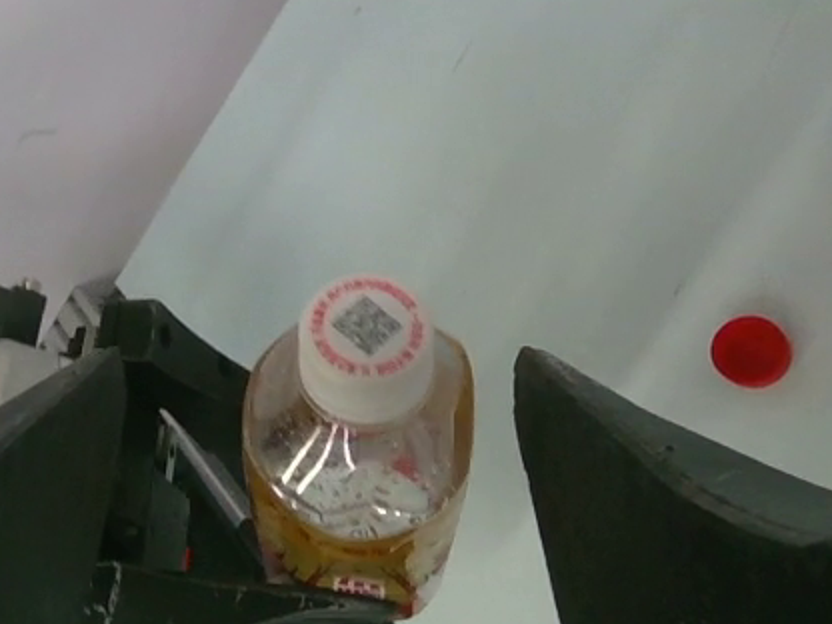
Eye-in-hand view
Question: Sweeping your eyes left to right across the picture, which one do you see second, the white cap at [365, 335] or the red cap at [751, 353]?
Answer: The red cap.

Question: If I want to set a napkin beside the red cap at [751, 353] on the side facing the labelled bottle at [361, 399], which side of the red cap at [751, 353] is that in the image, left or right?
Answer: Left.

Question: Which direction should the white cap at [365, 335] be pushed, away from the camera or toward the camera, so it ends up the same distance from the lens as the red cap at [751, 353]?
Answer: Away from the camera.

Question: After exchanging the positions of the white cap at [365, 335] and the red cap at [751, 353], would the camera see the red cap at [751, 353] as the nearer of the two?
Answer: Yes.

